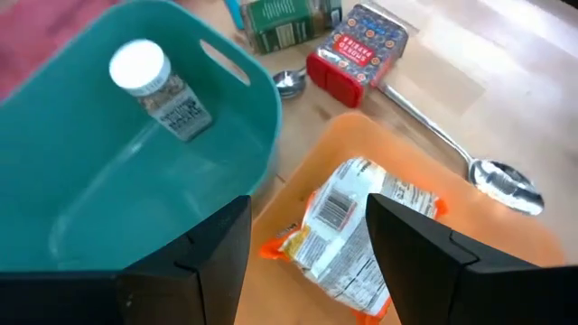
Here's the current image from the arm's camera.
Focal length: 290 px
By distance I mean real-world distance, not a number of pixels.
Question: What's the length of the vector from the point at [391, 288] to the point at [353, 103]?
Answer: 0.234 m

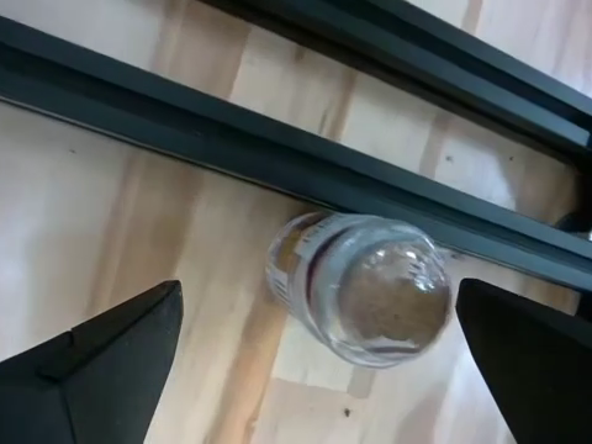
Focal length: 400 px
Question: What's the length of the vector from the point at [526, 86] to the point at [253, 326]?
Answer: 0.137 m

